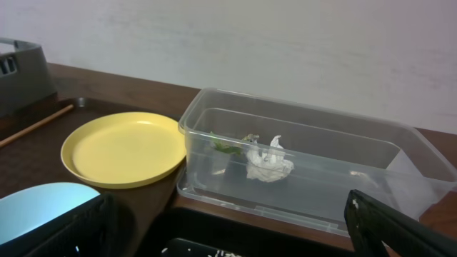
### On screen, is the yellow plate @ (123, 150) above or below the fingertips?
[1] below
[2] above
[2] above

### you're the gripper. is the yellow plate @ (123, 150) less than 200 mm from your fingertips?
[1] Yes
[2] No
[2] No

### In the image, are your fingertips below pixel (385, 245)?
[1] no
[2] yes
[1] no

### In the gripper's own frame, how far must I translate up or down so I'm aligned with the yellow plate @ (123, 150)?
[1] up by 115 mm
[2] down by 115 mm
[2] down by 115 mm

